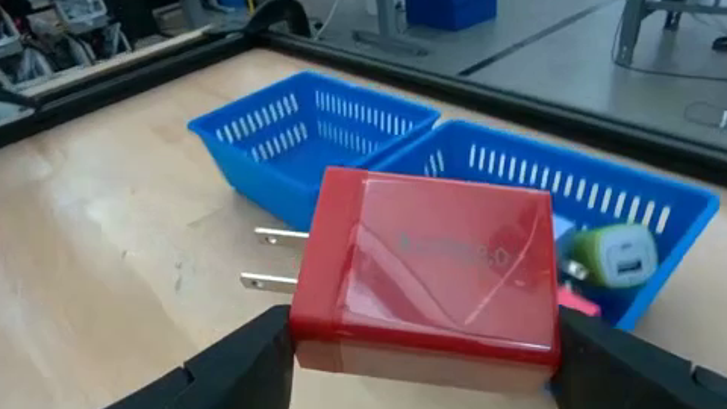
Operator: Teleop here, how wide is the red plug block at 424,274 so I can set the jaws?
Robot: 5.3 cm
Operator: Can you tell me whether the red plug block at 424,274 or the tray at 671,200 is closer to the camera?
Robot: The red plug block
